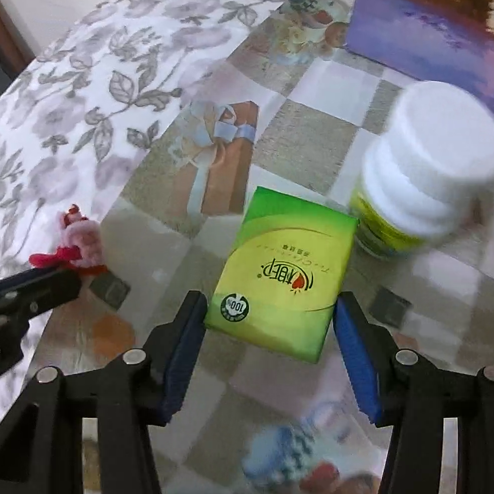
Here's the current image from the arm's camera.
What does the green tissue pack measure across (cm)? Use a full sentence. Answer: The breadth of the green tissue pack is about 4.3 cm.
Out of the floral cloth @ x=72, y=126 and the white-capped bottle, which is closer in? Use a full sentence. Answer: Of the floral cloth @ x=72, y=126 and the white-capped bottle, the camera is closer to the white-capped bottle.
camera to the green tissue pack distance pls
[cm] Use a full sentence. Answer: In camera coordinates, the green tissue pack has a depth of 11.1 cm.
